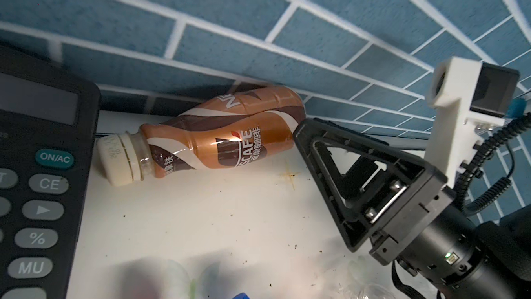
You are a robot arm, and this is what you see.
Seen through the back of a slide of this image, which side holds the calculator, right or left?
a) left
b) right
b

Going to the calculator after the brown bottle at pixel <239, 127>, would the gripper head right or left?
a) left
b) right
a

